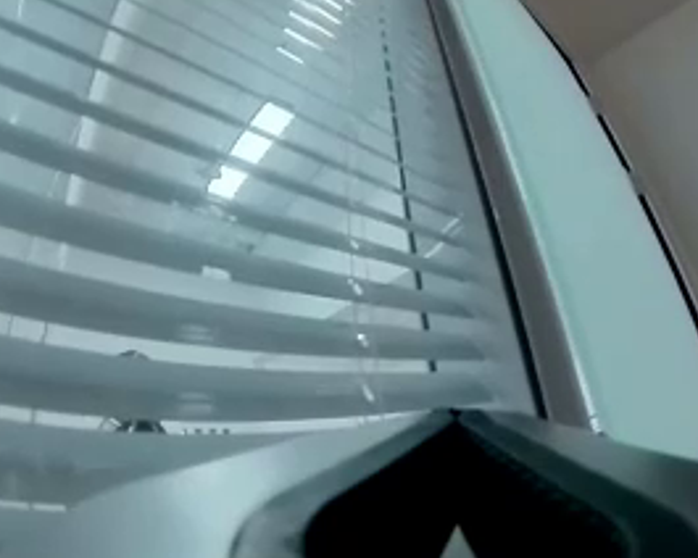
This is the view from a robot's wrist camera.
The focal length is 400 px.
**Question:** distance camera pixel (686, 314)
A. 491 cm B. 138 cm C. 261 cm D. 73 cm
**Answer:** D.

**Question:** Distance between pixel (686, 314) and pixel (406, 53) please
A. 93 cm B. 136 cm
**Answer:** A.

**Question:** Is the distance from the camera to pixel (470, 380) smaller than the distance from the camera to pixel (406, 53)?
A. Yes B. No
**Answer:** A.

